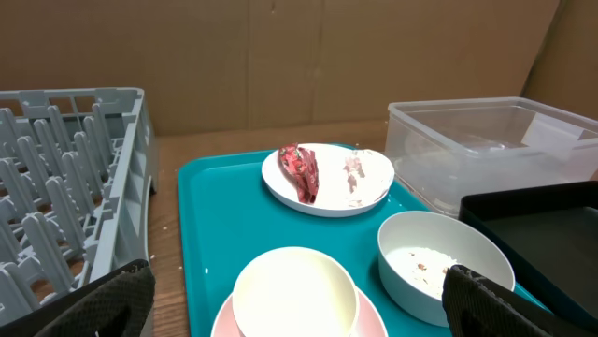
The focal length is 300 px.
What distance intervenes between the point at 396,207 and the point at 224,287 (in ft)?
0.825

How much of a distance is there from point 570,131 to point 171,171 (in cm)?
67.7

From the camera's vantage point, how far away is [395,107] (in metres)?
0.487

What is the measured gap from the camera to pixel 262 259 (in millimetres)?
214

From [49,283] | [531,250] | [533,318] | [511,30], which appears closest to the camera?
[533,318]

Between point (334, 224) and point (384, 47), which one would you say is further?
point (384, 47)

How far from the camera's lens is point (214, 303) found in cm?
27.4

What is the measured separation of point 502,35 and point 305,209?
2.383 ft

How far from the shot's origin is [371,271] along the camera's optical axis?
1.049ft

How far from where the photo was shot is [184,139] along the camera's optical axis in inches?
22.31

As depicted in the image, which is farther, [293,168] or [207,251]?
[293,168]

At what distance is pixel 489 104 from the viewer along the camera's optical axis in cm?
57.0

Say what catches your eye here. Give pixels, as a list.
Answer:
- cup (294, 295)

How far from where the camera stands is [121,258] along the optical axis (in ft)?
0.732

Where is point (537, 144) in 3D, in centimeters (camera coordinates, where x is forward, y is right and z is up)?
(57.4, 45.4, 4.7)

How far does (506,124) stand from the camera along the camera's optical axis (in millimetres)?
612

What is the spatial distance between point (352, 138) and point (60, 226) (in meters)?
0.493

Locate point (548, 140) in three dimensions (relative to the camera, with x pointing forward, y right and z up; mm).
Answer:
(559, 462, 53)
